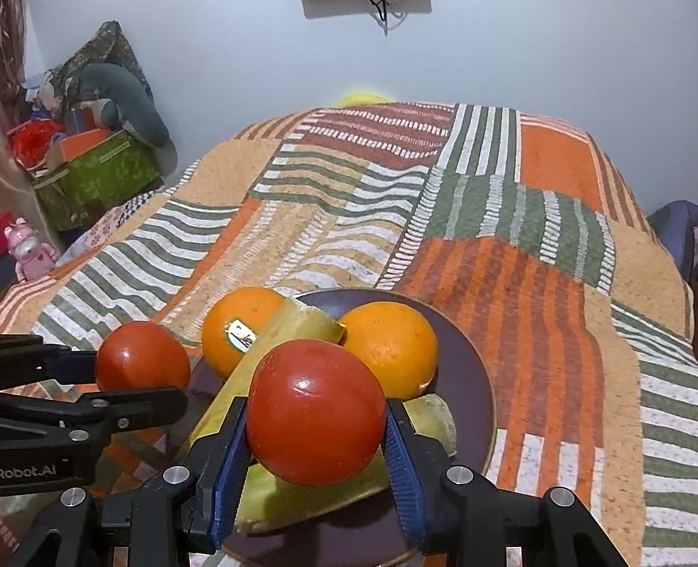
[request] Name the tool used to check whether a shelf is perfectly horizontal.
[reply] A spirit level
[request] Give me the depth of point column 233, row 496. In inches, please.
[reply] ~2.8 in
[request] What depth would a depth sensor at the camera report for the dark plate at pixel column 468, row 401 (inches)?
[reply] ~7.1 in
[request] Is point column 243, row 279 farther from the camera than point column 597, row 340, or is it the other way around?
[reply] point column 243, row 279
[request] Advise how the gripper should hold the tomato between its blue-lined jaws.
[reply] Gently, without squashing it
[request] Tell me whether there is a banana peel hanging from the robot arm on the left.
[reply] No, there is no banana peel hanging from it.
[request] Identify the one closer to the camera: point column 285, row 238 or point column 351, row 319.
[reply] point column 351, row 319
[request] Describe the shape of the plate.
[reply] Round and flat
